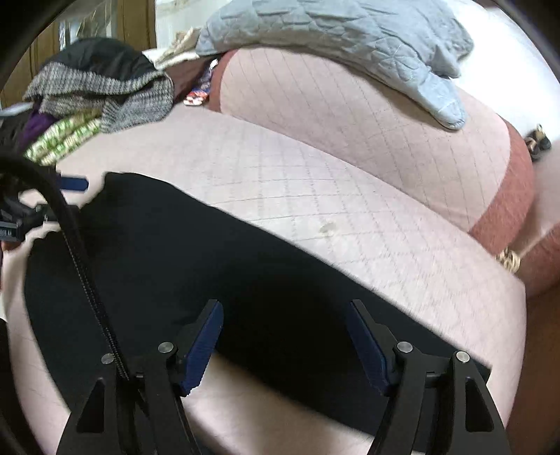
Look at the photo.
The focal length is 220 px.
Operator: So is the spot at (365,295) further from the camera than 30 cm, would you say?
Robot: no
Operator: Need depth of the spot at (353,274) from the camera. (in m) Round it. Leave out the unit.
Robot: 0.22
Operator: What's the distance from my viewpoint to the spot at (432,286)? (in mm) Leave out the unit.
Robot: 217
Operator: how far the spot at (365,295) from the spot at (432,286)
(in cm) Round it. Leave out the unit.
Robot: 10
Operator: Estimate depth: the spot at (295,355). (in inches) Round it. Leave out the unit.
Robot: 6
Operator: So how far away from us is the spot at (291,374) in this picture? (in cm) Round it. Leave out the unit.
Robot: 16
